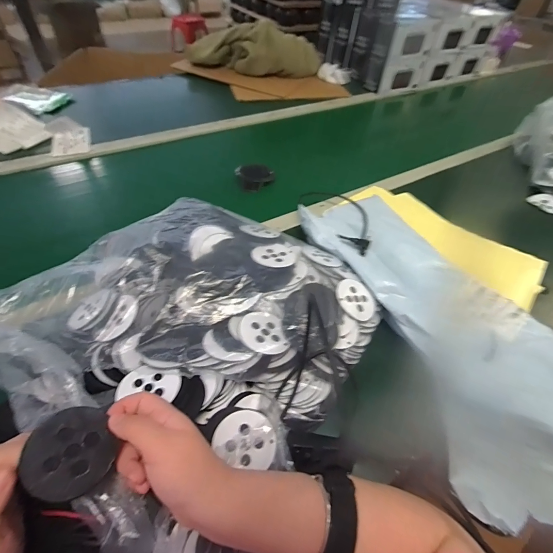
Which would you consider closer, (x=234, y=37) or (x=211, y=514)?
(x=211, y=514)

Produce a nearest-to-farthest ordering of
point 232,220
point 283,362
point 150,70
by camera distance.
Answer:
point 283,362, point 232,220, point 150,70

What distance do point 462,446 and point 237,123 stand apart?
91.5 centimetres

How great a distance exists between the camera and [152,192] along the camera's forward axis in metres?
0.934

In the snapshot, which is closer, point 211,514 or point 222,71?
point 211,514

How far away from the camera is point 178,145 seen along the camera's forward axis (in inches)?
35.73

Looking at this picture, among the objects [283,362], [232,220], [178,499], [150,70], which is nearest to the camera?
[178,499]

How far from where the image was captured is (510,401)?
14.91 inches

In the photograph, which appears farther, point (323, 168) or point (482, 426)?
point (323, 168)

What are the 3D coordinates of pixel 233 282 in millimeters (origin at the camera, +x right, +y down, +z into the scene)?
(-53, 8, 384)

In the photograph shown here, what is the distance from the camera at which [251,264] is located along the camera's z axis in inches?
16.10

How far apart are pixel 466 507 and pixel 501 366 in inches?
6.87

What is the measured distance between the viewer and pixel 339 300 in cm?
41.0

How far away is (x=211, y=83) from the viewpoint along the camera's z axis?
1118 mm

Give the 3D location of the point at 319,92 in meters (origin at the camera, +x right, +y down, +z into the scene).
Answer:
(0.142, -0.613, 1.043)

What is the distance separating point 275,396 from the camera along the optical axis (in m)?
0.348

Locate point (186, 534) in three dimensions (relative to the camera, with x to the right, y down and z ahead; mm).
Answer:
(-75, 216, 262)

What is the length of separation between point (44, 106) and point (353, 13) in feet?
3.442

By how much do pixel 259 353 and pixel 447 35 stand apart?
4.389 feet

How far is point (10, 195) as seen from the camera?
2.345 ft

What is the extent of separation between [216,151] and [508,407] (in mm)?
936

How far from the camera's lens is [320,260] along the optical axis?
45.7 centimetres
